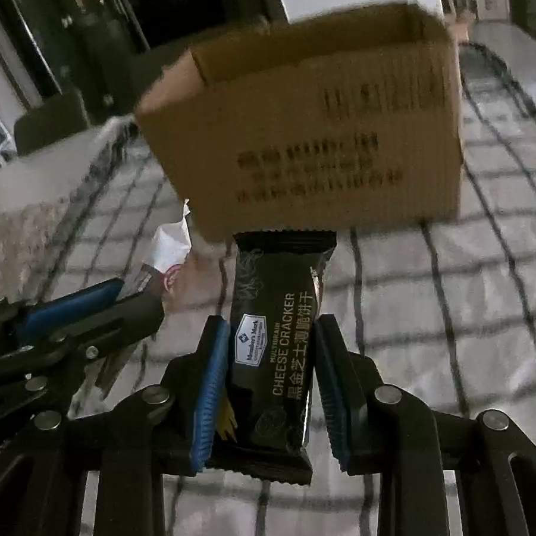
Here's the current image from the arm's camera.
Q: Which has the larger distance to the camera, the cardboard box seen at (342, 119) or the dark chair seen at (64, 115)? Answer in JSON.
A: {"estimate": "dark chair"}
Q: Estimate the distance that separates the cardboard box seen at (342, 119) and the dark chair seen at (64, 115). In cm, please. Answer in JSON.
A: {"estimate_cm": 89.7}
